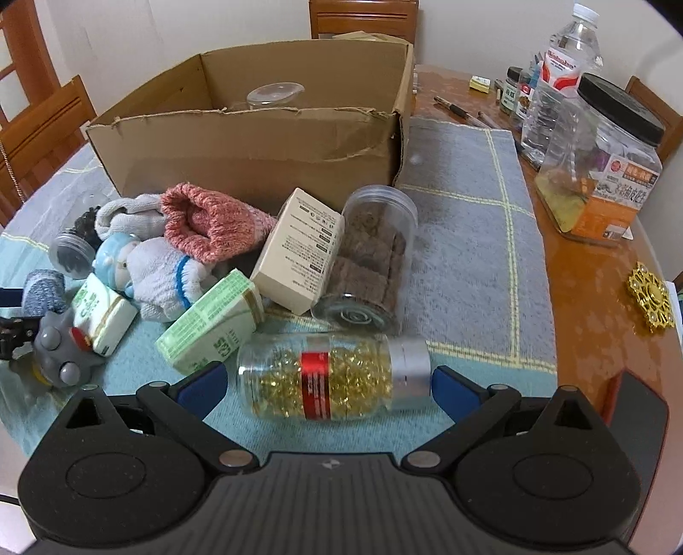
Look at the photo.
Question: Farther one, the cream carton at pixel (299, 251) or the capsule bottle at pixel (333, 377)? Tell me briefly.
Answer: Probably the cream carton.

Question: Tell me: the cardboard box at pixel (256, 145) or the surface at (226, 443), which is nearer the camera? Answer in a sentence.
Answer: Pretty sure it's the surface at (226, 443).

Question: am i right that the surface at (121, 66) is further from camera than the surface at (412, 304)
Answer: yes

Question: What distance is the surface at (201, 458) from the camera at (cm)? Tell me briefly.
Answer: About 6 centimeters.

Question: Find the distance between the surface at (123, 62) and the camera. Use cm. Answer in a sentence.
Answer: Its depth is about 106 centimeters.

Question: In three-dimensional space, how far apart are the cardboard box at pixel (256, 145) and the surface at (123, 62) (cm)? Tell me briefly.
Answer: approx 175 centimeters

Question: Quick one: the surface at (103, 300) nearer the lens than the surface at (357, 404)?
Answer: no

